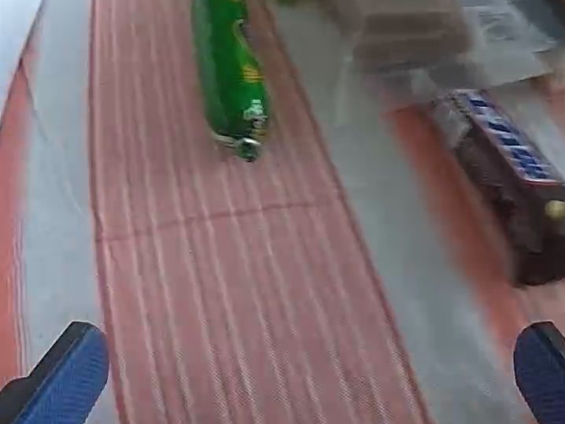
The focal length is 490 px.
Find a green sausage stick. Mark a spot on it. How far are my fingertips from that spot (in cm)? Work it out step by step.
Where the fingertips would meet: pixel (308, 311), depth ≈ 13.1 cm
Green sausage stick: pixel (230, 73), depth ≈ 16.4 cm
Ahead = object depth - fingertip depth = 16.4 - 13.1 = 3.3 cm
Right of the fingertips ≈ -2.7 cm
Down from the fingertips ≈ -7.4 cm
Total distance = √(ahead² + right² + down²) = √(3.3² + (-2.7)² + (-7.4)²) = 8.5 cm
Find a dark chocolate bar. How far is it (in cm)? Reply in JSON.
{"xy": [536, 208], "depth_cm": 14.7}
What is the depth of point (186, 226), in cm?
15.3
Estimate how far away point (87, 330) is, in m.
0.10
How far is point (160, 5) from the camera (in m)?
0.22
